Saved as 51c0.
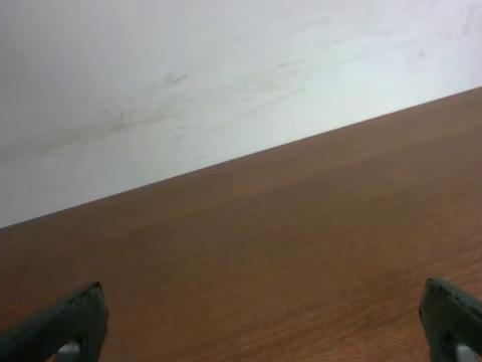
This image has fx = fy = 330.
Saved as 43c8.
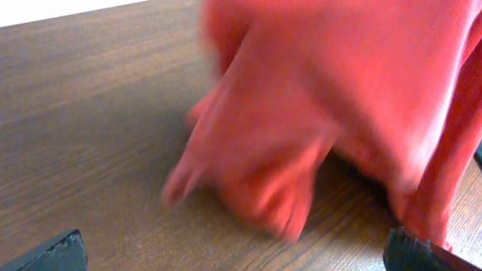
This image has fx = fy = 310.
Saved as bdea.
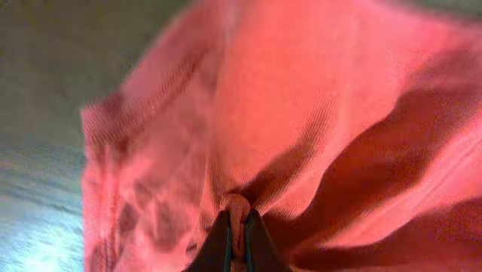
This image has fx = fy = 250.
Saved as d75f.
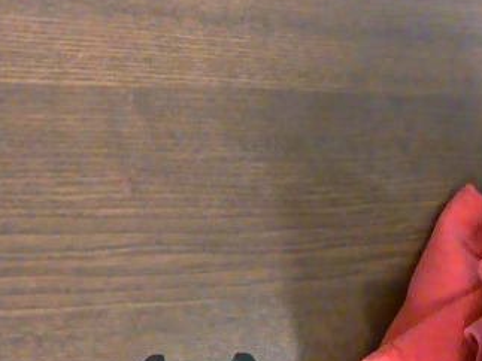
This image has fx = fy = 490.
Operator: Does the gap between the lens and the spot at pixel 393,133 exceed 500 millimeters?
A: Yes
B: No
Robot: B: No
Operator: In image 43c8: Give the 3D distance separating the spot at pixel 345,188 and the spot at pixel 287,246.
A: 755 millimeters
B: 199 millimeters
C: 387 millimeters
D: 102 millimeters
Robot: D: 102 millimeters
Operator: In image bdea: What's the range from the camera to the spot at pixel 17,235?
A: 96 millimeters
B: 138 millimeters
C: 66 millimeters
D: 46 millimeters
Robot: B: 138 millimeters
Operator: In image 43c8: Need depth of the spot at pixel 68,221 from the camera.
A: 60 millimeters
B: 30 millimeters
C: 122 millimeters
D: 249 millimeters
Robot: D: 249 millimeters
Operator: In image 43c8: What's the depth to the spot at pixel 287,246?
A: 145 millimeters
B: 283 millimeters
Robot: B: 283 millimeters
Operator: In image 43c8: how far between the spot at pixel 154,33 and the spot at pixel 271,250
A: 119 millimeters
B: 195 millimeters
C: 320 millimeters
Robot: C: 320 millimeters
